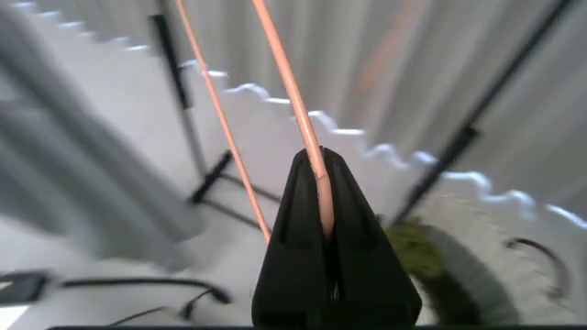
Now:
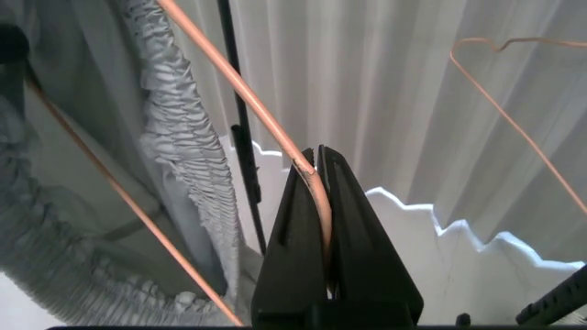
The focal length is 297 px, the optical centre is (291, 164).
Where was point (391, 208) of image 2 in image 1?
[325, 132]
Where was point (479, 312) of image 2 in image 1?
[389, 216]
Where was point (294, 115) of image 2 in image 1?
[233, 35]
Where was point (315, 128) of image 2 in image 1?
[254, 50]
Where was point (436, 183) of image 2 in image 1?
[365, 107]
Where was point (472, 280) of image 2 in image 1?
[388, 192]
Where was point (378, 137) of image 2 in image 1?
[314, 58]
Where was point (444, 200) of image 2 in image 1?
[369, 125]
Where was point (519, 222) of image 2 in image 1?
[431, 142]
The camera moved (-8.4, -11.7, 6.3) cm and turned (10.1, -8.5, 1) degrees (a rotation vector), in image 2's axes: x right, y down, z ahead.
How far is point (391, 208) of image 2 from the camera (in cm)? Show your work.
Same point in image 1: (325, 132)
Lens distortion: small
With the camera's turn undone = (325, 132) rotated by (-10.1, 8.5, -1) degrees = (371, 183)
Shift in y = 183 - 208 = -25 px
Pixels from centre = 183 - 164 = 19 px
Depth = (focal length * move down - pixels from centre * move ahead) / shift = (297 * (-11.7) - 19 * 6.3) / (-25) = (-3474.9 - 119.7) / (-25) = -3594.6 / (-25) = 143.8 cm
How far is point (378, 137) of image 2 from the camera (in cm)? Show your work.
Same point in image 1: (314, 58)
Lens distortion: small
With the camera's turn undone = (314, 58) rotated by (-10.1, 8.5, -1) degrees = (356, 112)
Shift in y = 112 - 137 = -25 px
Pixels from centre = 112 - 164 = -52 px
Depth = (focal length * move down - pixels from centre * move ahead) / shift = (297 * (-11.7) - (-52) * 6.3) / (-25) = (-3474.9 - (-327.6)) / (-25) = -3147.3 / (-25) = 125.9 cm
